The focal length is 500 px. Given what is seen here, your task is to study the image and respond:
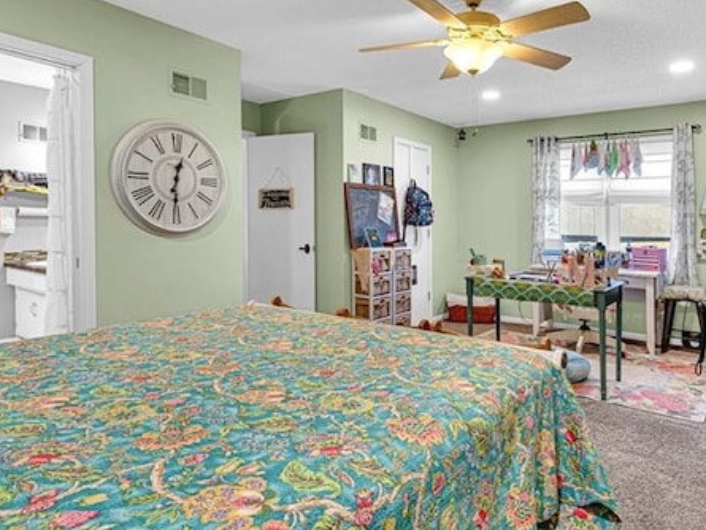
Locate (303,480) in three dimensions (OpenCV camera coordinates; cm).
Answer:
(-8, 35, 84)

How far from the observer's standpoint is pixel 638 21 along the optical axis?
2.87 meters

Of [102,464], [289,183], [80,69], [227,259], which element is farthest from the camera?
[289,183]

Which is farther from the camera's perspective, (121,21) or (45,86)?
(45,86)

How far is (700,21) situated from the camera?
2822 millimetres

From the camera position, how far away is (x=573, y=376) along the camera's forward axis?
359 centimetres

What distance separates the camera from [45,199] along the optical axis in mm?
5255

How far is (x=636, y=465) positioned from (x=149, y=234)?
3.13m

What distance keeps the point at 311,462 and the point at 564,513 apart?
0.91 m

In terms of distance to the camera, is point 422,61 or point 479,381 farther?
point 422,61

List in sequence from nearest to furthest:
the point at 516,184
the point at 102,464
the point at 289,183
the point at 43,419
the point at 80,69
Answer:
the point at 102,464, the point at 43,419, the point at 80,69, the point at 289,183, the point at 516,184

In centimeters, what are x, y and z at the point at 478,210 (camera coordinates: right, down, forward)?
(165, -72, 636)

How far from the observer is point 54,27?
286 centimetres

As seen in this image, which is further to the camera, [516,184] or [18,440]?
[516,184]

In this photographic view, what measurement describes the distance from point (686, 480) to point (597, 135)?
407cm

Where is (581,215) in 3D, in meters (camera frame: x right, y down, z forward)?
(2.67, -0.59, 5.54)

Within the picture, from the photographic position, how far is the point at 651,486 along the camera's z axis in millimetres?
2237

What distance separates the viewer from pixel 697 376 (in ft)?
12.3

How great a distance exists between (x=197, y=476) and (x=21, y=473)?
296 millimetres

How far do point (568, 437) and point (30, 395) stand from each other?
1.45 m

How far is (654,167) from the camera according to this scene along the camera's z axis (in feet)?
16.4

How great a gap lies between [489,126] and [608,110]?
1471 millimetres

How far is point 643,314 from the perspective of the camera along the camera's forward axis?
16.6 feet
